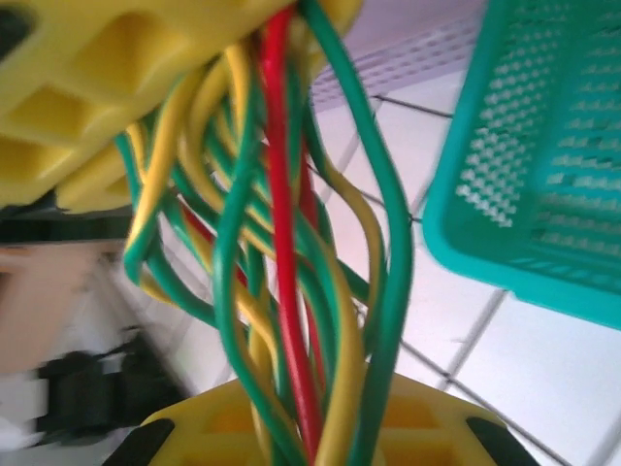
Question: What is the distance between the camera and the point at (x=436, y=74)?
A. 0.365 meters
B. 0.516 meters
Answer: A. 0.365 meters

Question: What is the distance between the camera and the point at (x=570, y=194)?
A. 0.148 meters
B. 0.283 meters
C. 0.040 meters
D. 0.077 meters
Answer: B. 0.283 meters

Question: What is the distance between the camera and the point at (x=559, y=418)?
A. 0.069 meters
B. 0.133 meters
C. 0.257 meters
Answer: C. 0.257 meters

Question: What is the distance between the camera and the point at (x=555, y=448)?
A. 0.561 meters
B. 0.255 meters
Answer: B. 0.255 meters

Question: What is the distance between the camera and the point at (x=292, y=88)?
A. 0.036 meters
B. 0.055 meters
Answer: B. 0.055 meters

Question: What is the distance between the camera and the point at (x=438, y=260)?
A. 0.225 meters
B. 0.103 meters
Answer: A. 0.225 meters

